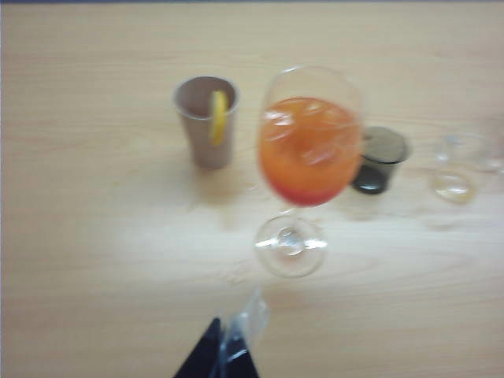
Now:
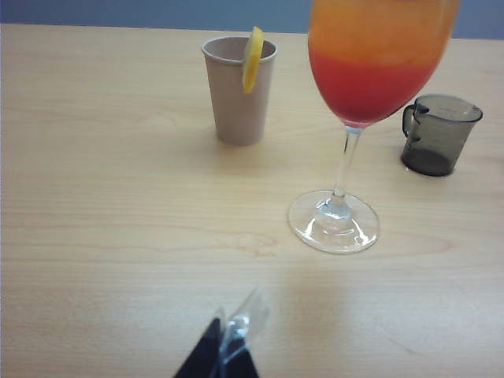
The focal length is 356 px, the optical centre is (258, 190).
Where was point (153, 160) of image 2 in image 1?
[141, 191]
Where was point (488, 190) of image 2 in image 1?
[414, 205]
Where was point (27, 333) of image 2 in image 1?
[75, 363]
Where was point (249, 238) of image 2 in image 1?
[226, 268]
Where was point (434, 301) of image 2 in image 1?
[358, 312]
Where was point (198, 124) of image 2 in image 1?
[176, 146]
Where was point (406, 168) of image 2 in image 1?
[353, 188]
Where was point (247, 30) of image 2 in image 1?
[213, 3]
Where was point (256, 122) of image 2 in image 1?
[227, 151]
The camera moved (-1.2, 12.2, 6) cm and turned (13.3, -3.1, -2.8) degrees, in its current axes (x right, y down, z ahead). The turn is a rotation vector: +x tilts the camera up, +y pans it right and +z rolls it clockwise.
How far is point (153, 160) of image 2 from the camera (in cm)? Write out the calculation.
In image 1: (141, 191)
Lens distortion: small
With the camera's turn undone = (141, 191) rotated by (-13.3, 3.1, 2.8) degrees = (157, 269)
Parallax in y = 269 − 160 = 109 px
Pixels from centre = 269 − 190 = 79 px
Depth = (focal length × move down − pixels from centre × move ahead) ÷ parallax = (356 × 12.2 − 79 × 6) ÷ 109 = (4343.2 − 474) ÷ 109 = 3869.2 ÷ 109 = 35.5 cm
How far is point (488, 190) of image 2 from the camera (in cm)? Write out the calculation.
In image 1: (414, 205)
Lens distortion: small
With the camera's turn undone = (414, 205) rotated by (-13.3, 3.1, 2.8) degrees = (442, 301)
Parallax in y = 301 − 190 = 111 px
Pixels from centre = 301 − 190 = 111 px
Depth = (focal length × move down − pixels from centre × move ahead) ÷ parallax = (356 × 12.2 − 111 × 6) ÷ 111 = (4343.2 − 666) ÷ 111 = 3677.2 ÷ 111 = 33.1 cm
